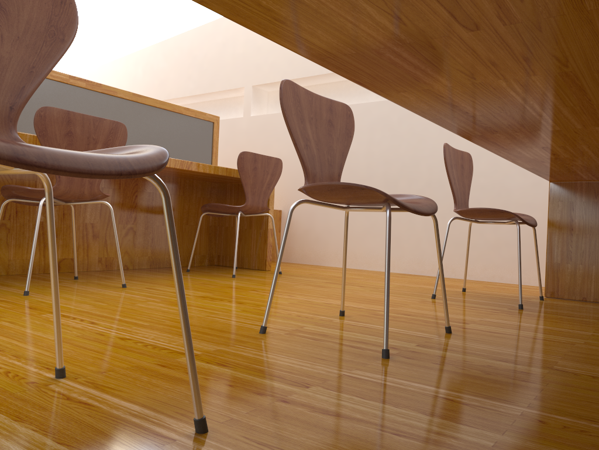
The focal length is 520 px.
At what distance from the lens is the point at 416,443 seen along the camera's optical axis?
0.71 m

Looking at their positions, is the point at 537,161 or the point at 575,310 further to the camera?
the point at 575,310

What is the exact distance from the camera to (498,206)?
3203 mm

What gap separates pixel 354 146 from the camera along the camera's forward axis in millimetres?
3811

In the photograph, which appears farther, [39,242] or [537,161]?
[39,242]

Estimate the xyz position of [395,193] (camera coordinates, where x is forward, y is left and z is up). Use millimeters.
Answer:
(3610, -666, 222)

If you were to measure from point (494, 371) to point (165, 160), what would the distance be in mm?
818

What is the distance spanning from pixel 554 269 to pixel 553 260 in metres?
0.04

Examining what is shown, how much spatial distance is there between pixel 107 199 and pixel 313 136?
174 centimetres

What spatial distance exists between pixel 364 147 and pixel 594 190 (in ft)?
5.51

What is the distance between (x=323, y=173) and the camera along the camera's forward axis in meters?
1.52

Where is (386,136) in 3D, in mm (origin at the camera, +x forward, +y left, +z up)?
(3663, -613, 622)

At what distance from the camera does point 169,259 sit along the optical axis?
3.22 metres

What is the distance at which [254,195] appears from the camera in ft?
9.62

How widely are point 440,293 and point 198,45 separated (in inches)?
136

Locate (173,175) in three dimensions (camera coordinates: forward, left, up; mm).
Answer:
(3069, 746, 292)

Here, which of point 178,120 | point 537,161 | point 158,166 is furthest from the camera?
point 178,120

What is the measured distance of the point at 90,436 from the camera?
680 mm

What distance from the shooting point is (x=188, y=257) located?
3.34 metres

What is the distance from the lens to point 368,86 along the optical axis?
38.8 inches

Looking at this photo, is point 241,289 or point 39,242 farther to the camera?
point 39,242

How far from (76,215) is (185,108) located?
1035 millimetres

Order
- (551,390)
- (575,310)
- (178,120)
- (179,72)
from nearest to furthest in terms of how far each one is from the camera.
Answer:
(551,390) < (575,310) < (178,120) < (179,72)
